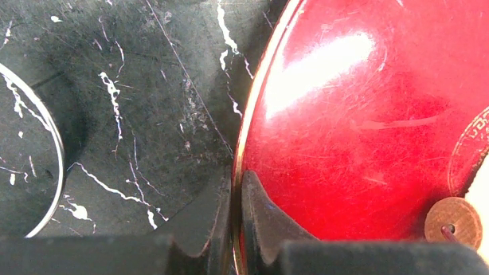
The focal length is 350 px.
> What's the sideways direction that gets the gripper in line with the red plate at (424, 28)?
right
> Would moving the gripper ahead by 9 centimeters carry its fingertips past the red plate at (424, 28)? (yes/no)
yes
